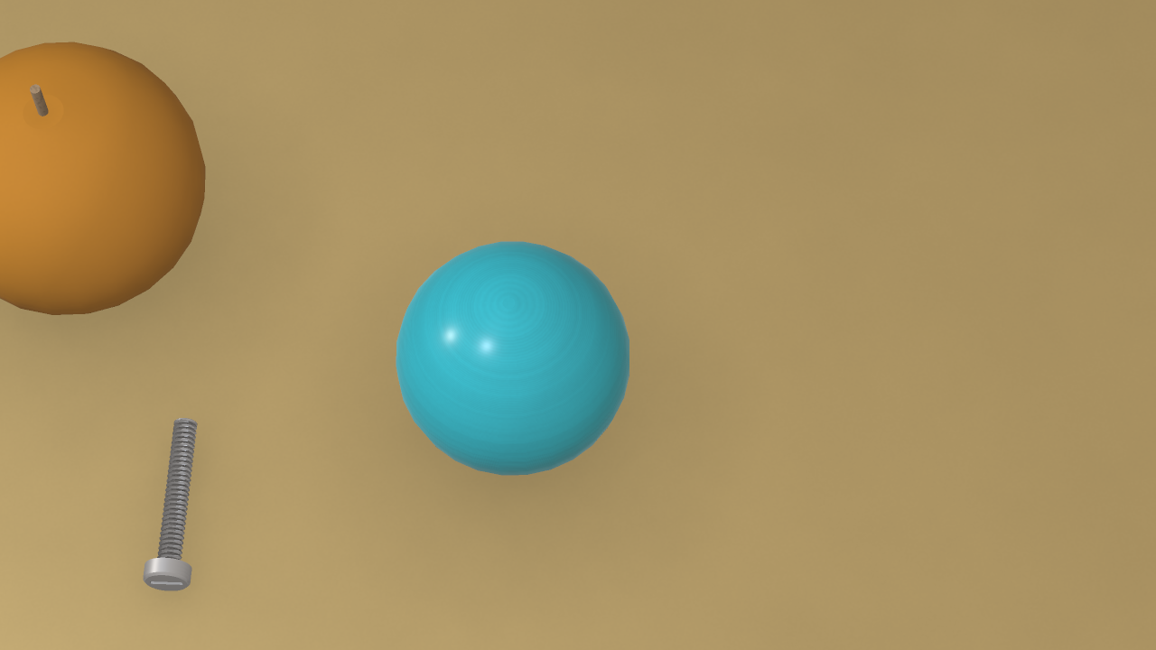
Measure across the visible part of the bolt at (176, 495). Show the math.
Physical size: about 4.4 cm
Endpoints: (165, 589), (186, 418)
Apparent size = sqrt((186 - 165)^2 + (589 - 418)^2) = 172 px
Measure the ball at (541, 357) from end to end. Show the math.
Physical size: about 5.5 cm
Endpoints: (396, 357), (629, 357)
Apparent size = 629 - 396 = 233 px
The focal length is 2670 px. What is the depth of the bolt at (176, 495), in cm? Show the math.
Depth = focal length * physical size / apparent size = 2670 * 4.4 / 172 = 68.3 cm
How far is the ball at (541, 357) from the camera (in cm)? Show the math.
Depth = focal length * physical size / apparent size = 2670 * 5.5 / 233 = 63.0 cm
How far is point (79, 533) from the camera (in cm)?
65.9
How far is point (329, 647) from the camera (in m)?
0.644
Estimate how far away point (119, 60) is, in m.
0.659
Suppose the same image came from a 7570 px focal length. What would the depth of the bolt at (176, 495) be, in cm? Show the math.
Depth = focal length * physical size / apparent size = 7570 * 4.4 / 172 = 193.7 cm
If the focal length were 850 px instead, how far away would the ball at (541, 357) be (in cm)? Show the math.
Depth = focal length * physical size / apparent size = 850 * 5.5 / 233 = 20.1 cm
